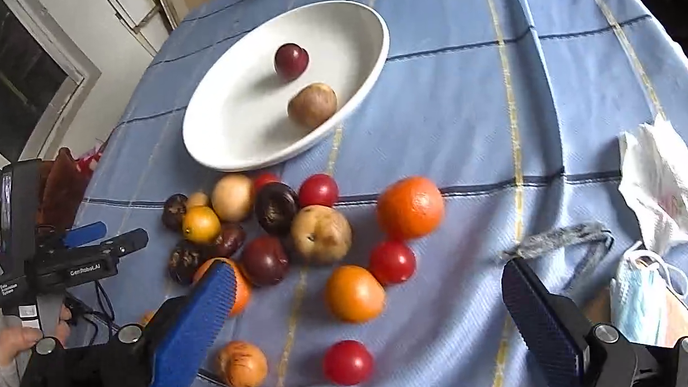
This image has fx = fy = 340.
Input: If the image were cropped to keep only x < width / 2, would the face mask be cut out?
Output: Yes
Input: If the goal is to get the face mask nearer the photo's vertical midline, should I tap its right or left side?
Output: Right
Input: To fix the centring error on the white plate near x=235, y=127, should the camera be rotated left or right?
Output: Left
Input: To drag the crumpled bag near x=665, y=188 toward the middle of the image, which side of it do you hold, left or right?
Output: Left
